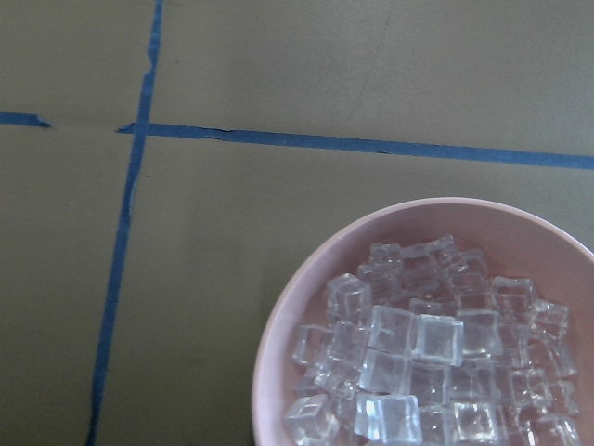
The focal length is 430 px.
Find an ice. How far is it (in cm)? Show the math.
Position in the image: (440, 334)
Edge pixels: (436, 363), (441, 316)
Span in the image = √((441 − 436)² + (363 − 316)²) = 47 px
Physical span ≈ 2.7 cm
Distance from the camera = focal length × physical span ÷ span in the image = 430 × 2.7 ÷ 47 = 24.7 cm
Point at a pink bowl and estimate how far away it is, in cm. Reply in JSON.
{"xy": [522, 245], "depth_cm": 24.6}
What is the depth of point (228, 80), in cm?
34.4
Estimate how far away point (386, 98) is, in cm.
33.7
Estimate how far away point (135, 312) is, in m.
0.32
